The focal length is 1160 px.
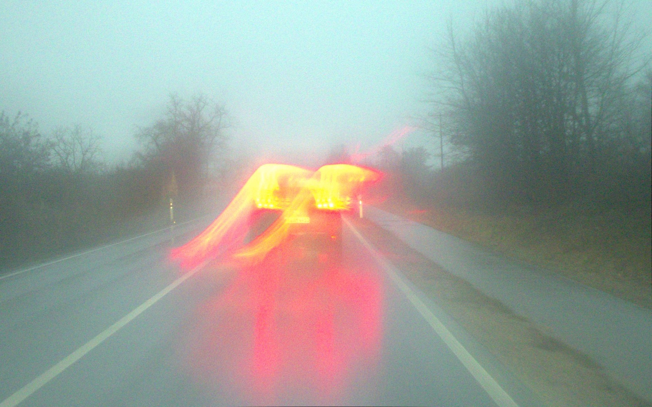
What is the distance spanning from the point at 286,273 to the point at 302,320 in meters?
0.88

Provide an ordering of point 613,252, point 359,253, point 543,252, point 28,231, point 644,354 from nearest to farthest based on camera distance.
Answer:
point 644,354
point 359,253
point 613,252
point 543,252
point 28,231

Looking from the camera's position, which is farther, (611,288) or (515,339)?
(611,288)

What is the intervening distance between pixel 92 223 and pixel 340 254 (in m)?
28.5

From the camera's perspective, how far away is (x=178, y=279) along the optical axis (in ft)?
57.2

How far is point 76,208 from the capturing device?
4483 centimetres

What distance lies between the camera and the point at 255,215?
20.8m

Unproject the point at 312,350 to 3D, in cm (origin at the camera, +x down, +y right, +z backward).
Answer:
(267, -21, -2067)

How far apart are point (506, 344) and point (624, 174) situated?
34242 mm

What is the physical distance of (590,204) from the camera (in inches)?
1753

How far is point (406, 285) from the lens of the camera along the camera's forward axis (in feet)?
58.0

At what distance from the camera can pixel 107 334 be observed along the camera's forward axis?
11.5 metres

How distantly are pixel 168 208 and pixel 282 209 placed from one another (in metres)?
31.8

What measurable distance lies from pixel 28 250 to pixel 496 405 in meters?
31.3

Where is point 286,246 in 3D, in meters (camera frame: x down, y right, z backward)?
(0.84, -0.67, -20.79)

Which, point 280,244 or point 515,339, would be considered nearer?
point 515,339

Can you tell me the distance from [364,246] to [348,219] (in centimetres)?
56

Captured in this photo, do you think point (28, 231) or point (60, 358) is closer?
point (60, 358)

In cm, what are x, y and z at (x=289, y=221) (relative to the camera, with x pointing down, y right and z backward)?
(39, -62, -2068)

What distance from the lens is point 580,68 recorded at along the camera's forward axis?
170 ft

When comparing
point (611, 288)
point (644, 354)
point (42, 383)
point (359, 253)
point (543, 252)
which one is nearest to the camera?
point (42, 383)

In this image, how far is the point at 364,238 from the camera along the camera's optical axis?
20750 mm

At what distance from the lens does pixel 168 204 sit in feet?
170
